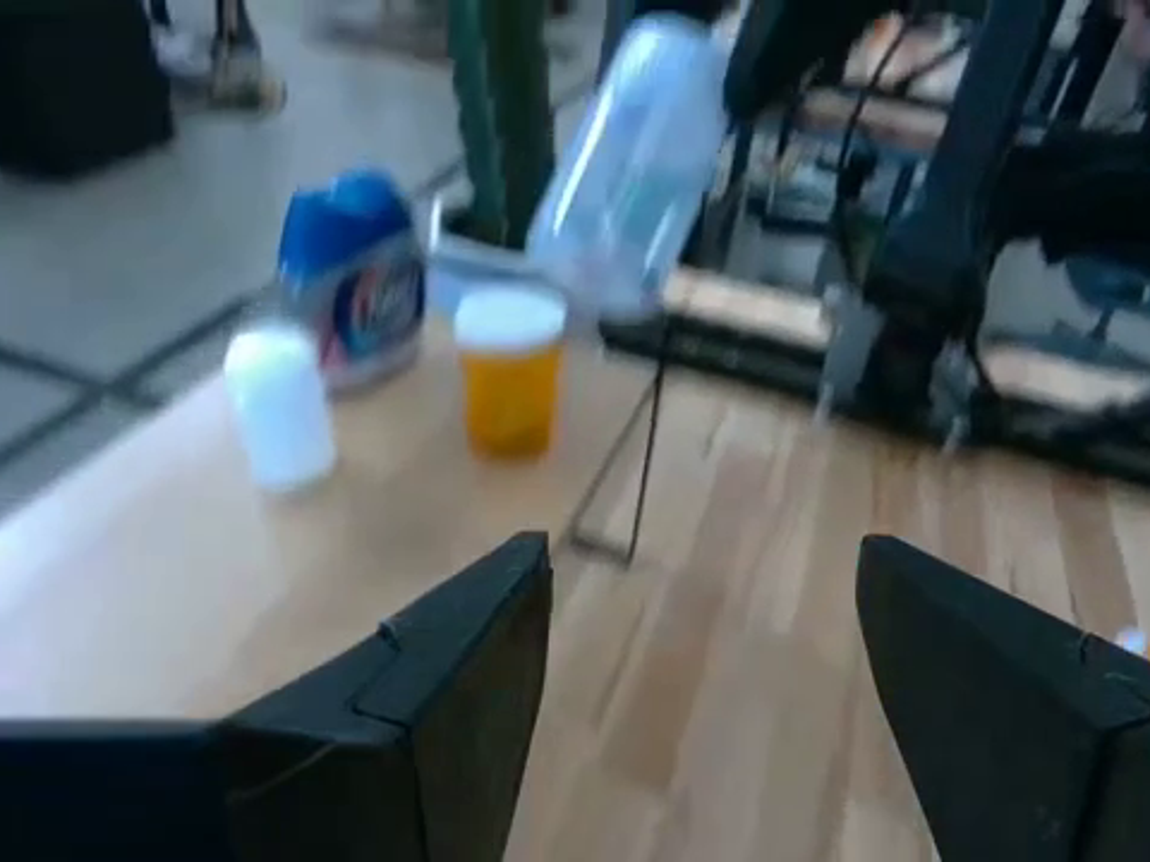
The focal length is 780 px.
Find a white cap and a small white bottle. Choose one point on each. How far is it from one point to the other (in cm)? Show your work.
White cap: pixel (509, 322), depth ≈ 31.7 cm
Small white bottle: pixel (274, 381), depth ≈ 28.6 cm
Gap across the image ≈ 8.6 cm
Depth gap = 31.7 - 28.6 = 3.1 cm
Straight-line distance = √(gap across the image² + depth gap²) = √(8.6² + 3.1²) = 9.1 cm
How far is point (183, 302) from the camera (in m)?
2.165
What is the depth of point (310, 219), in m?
0.323
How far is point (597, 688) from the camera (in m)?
0.428
